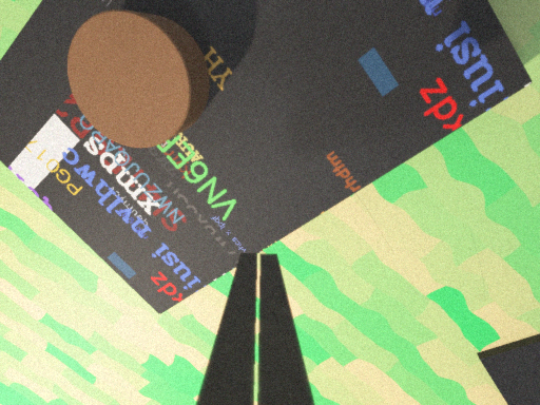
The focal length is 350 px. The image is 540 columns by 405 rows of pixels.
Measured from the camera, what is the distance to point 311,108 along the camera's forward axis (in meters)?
0.170

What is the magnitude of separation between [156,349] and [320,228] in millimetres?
183

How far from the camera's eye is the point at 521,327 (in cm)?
23.0

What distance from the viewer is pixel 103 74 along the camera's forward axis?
0.500 ft

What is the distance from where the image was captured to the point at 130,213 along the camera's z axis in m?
0.213

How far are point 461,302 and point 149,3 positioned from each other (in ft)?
0.819

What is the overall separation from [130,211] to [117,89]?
82 millimetres

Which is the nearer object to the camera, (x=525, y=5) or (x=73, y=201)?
(x=525, y=5)

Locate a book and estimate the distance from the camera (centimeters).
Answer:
(258, 126), 17.8 centimeters

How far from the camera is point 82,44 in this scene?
148 mm

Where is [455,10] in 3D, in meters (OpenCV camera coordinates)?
(0.076, -0.079, 0.144)

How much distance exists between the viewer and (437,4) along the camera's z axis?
144 mm

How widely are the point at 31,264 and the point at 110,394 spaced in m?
0.150

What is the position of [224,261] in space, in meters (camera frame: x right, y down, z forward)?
(-0.028, 0.036, 0.216)

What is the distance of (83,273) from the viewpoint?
10.79 inches

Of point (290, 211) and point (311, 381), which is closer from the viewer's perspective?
point (290, 211)

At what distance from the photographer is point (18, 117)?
19.8 cm

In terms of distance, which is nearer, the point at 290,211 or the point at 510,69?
the point at 510,69

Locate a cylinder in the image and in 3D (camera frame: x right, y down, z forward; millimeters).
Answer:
(137, 77), at (-57, -54, 150)
